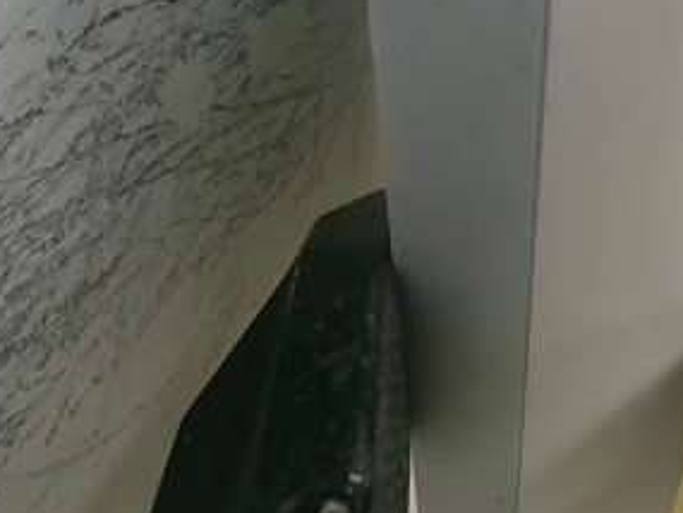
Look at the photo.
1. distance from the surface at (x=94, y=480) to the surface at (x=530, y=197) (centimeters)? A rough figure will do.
7 cm
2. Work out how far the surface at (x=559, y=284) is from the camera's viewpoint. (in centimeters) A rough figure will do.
7 cm
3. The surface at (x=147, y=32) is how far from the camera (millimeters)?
83 mm
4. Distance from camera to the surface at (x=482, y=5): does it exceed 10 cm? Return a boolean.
false
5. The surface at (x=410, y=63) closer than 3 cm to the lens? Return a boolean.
false
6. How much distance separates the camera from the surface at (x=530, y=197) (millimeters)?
63 mm
